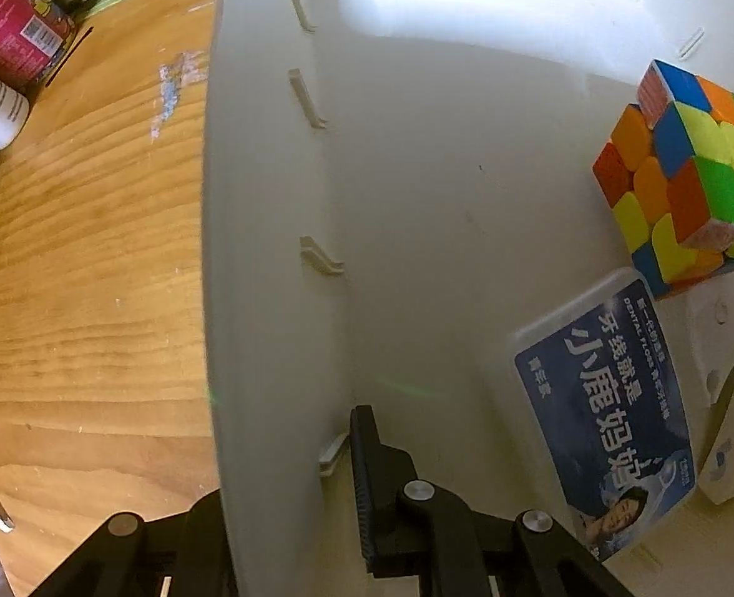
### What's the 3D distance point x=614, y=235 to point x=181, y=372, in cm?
Close to 23.5 centimeters.

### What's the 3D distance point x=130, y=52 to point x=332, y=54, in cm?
Close to 19.1 centimeters.

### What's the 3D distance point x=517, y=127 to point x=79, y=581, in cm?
Close to 23.8 centimeters.

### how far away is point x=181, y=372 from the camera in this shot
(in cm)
It's 19.0 centimeters away.

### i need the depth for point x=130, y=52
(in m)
It's 0.229 meters away.

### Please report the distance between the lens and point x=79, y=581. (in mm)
41 millimeters or so.

